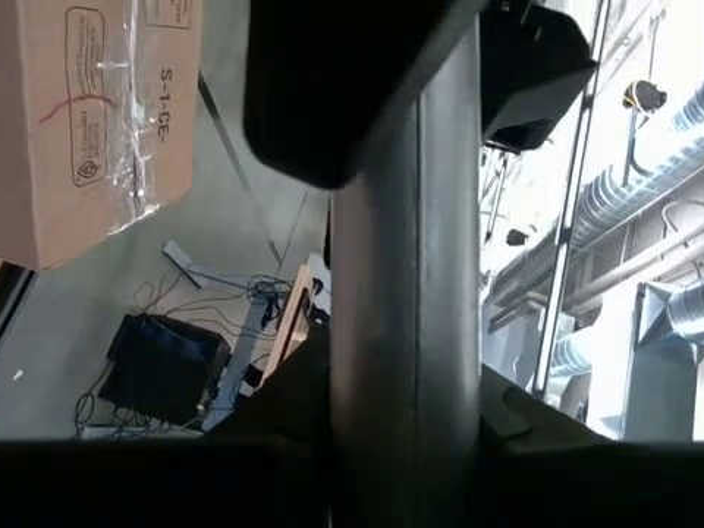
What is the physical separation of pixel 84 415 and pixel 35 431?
12.01 inches

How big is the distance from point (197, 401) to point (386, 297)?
252.3 centimetres

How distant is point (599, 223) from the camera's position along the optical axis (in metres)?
3.941

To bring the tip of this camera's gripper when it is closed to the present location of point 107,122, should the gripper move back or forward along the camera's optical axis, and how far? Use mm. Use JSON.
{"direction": "forward", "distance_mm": 161}

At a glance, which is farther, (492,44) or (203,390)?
(203,390)

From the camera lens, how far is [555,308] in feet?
12.138

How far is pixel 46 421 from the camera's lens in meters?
1.983

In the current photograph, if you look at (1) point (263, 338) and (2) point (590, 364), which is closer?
(1) point (263, 338)

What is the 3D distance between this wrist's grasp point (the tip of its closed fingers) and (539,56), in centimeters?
9.4

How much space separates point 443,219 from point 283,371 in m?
0.035

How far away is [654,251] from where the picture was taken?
11.732 feet

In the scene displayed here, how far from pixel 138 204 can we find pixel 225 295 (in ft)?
9.232

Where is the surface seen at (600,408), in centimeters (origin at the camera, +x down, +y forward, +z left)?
(88.0, 296.6, -151.1)

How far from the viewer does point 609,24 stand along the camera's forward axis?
13.132 ft

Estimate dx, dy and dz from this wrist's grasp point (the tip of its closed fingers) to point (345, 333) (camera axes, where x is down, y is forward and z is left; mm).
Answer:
(-7, -35, 7)

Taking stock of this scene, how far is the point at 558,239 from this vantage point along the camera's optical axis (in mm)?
3963

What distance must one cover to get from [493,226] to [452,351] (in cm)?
472.2

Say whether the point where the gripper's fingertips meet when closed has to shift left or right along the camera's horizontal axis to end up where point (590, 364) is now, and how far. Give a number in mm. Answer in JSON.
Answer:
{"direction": "right", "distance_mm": 1653}

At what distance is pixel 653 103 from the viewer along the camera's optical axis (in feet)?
12.158

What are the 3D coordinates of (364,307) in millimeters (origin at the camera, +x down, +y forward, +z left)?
(7, 74, -2)

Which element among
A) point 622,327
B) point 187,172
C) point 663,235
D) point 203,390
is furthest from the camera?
point 663,235

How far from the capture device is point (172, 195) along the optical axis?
36.2 centimetres

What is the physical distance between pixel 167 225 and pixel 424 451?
2.715 meters

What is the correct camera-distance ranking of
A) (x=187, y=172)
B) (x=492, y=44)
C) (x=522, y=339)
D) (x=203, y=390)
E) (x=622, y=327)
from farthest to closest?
(x=522, y=339) > (x=622, y=327) > (x=203, y=390) > (x=187, y=172) > (x=492, y=44)

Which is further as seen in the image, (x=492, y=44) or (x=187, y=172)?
(x=187, y=172)

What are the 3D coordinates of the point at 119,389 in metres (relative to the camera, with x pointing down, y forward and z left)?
(0.632, 2.353, 1.172)

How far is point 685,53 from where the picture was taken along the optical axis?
11.553ft
